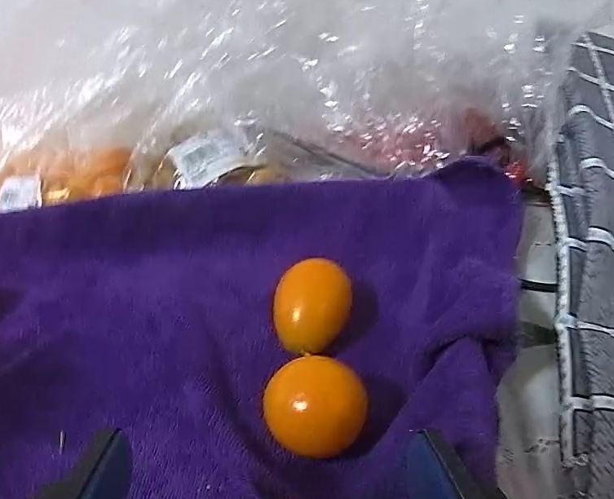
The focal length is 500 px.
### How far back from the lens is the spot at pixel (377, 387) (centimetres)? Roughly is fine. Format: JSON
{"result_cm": 18}

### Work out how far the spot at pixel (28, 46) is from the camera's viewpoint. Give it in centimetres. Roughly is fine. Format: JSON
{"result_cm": 34}

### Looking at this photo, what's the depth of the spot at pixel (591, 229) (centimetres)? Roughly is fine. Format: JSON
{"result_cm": 19}

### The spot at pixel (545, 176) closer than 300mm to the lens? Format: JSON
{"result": true}

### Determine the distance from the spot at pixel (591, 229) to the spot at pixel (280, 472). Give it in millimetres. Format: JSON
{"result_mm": 161}

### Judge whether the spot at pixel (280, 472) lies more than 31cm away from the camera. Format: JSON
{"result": false}

